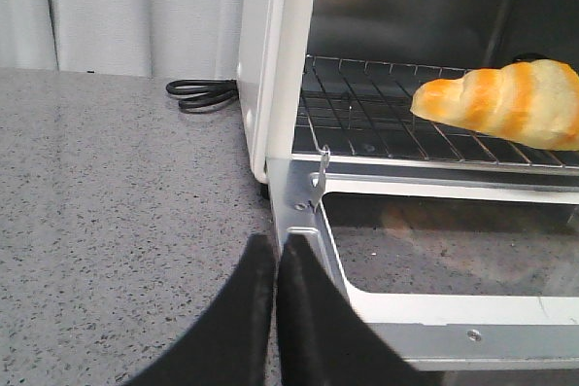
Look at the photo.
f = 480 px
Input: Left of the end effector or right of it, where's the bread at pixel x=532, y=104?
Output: Right.
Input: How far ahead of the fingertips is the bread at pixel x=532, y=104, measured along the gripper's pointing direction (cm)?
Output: About 19.5 centimeters.
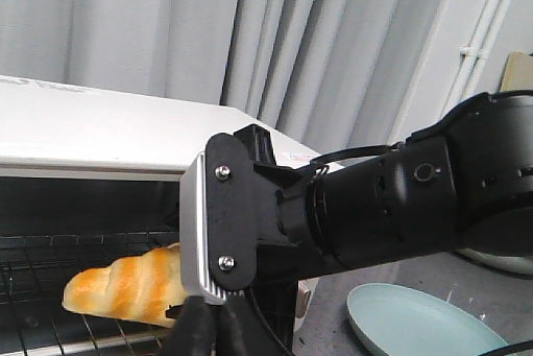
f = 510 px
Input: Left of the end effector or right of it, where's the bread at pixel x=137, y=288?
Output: Left.
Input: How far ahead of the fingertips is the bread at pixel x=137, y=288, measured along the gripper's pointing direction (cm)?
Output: About 23.0 centimeters.
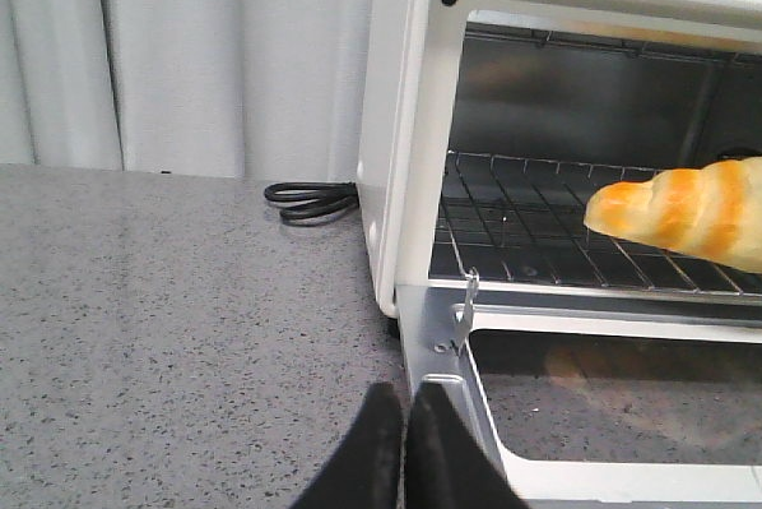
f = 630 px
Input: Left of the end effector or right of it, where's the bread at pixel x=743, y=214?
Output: Right.
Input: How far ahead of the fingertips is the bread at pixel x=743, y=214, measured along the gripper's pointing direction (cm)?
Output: About 19.6 centimeters.
